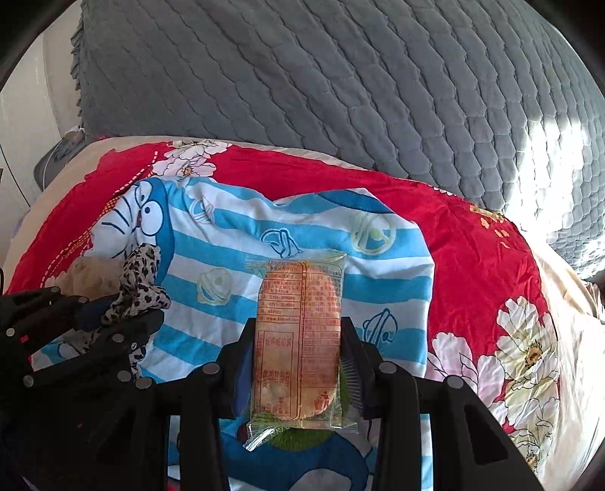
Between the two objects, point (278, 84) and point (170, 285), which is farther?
point (278, 84)

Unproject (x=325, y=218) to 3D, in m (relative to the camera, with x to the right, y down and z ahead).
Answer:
(0.020, -0.035, 0.182)

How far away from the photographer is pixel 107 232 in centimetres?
16.7

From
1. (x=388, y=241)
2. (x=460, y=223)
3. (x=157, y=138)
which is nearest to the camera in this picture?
(x=388, y=241)

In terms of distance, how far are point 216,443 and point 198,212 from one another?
19.8 cm

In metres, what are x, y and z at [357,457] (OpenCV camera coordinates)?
(0.039, 0.131, 0.111)

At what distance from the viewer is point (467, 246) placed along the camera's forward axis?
0.23 m

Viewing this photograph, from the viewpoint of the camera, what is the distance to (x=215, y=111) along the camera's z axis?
35.4 centimetres

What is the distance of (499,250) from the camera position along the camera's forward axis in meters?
0.23

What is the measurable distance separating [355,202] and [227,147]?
0.24 metres

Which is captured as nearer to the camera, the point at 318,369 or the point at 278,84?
the point at 318,369

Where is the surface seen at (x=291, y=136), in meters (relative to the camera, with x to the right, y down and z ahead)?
(-0.016, -0.226, 0.374)

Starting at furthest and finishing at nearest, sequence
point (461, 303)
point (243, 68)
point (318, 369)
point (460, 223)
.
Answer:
point (243, 68)
point (460, 223)
point (461, 303)
point (318, 369)

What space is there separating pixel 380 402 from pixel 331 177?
0.886ft

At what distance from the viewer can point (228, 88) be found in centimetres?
31.4

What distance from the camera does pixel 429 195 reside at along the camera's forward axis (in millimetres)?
285

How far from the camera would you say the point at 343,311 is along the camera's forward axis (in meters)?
0.19

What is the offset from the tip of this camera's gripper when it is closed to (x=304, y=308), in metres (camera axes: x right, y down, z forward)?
(0.001, -0.016, -0.026)

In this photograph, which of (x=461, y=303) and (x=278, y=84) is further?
(x=278, y=84)

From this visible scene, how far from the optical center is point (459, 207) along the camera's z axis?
0.28 m

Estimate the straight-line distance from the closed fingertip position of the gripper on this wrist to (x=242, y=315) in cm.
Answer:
6.9

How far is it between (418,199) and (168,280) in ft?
1.00

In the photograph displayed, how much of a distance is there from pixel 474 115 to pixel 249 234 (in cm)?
40.3

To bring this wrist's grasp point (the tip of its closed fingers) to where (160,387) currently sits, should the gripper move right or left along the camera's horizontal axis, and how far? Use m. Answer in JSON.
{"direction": "left", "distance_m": 0.052}

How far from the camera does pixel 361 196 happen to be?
0.18 meters

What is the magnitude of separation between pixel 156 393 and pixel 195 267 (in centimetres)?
15.6

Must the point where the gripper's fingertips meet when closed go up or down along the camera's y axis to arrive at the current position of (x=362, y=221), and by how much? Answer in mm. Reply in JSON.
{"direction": "up", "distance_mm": 68}
